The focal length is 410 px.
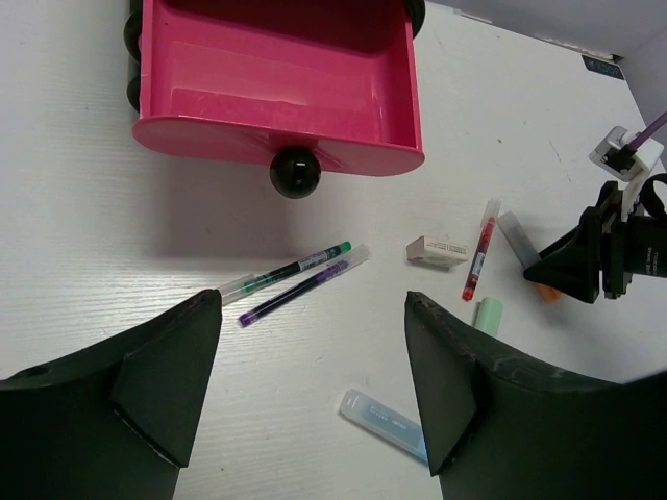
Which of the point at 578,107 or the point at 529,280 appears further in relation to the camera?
the point at 578,107

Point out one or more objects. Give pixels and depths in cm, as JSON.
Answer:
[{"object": "blue marker", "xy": [386, 420], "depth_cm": 34.4}, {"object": "eraser", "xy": [438, 249], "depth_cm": 40.3}]

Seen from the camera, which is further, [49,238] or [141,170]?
[141,170]

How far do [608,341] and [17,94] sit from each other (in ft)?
2.184

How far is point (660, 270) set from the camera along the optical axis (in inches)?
14.36

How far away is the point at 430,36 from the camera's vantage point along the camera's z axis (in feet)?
1.842

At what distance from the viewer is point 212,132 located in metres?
0.222

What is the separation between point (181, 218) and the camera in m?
0.344

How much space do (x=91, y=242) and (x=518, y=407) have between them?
0.328 metres

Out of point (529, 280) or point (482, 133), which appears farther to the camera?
point (482, 133)

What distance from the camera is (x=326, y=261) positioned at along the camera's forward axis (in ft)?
1.257

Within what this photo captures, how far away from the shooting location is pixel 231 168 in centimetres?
37.7

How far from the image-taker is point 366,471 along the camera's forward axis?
0.336 meters

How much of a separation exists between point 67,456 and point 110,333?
260 millimetres

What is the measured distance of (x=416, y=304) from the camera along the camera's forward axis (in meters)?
0.131

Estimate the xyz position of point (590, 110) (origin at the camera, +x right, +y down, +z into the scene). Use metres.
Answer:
(0.436, -0.236, 0.666)

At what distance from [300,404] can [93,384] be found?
11.08 inches

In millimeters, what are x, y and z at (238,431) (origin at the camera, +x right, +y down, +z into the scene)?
(-66, 135, 308)
